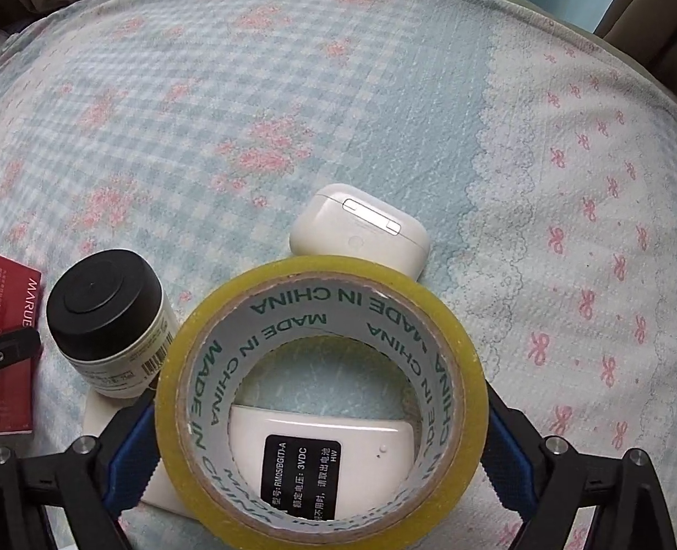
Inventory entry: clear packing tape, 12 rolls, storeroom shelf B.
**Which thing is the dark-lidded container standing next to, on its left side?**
A red box

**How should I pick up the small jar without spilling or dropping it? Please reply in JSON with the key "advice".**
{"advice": "Check that the lid is closed, then grip the jar around its body, not by the lid alone, and lift it upright."}

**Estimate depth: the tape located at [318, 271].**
about 10.8 centimetres

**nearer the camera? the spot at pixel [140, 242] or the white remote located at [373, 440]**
the white remote located at [373, 440]

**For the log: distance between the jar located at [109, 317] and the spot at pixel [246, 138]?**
about 12.7 centimetres

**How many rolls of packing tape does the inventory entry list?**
The entry lists 12 rolls of packing tape.

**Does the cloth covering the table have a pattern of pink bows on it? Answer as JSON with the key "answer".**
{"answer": "yes"}

